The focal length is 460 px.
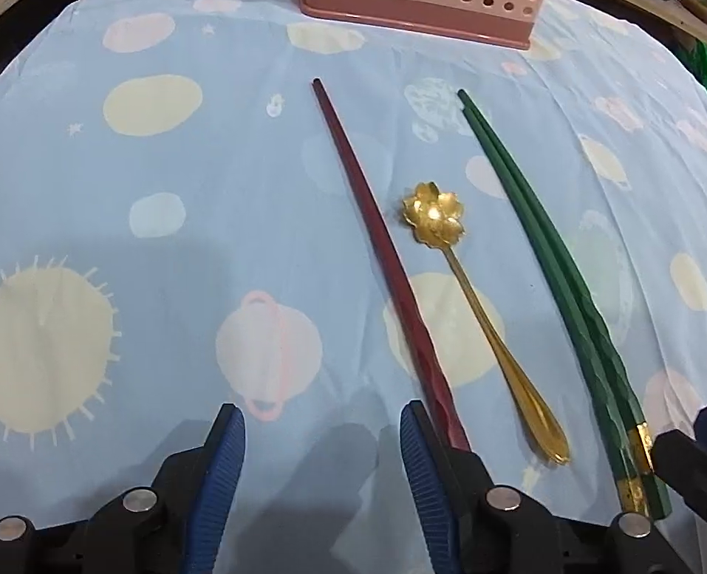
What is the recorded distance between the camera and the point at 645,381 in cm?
16.1

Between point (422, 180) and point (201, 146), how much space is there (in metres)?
0.100

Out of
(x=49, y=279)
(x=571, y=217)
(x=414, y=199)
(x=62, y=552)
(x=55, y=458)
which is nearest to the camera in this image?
(x=62, y=552)

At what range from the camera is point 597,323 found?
168mm

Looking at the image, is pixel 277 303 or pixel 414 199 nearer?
pixel 277 303

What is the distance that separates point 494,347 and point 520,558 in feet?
0.336

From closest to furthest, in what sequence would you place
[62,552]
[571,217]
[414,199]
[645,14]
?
1. [62,552]
2. [414,199]
3. [571,217]
4. [645,14]

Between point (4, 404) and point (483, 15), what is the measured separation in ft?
1.198

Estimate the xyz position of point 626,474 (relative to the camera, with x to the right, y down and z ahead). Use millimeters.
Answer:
(101, 67, 134)

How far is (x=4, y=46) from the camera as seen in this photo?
23.7 centimetres

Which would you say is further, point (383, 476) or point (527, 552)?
point (383, 476)

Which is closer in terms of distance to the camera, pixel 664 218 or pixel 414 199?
pixel 414 199

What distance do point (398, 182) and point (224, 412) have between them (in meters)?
0.126

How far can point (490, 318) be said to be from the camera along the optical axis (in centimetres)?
16.5

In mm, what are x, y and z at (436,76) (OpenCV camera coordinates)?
(52, -126, 250)

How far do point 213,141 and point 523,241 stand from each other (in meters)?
0.145

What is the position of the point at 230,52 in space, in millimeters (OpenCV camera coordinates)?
(-70, -137, 233)

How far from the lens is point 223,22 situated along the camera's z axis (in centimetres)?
25.1

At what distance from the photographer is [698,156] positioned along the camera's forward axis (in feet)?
0.914

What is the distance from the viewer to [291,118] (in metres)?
0.208

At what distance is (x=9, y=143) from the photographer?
0.580 feet

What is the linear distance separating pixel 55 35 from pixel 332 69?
0.207 metres

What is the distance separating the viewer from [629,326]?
0.175m
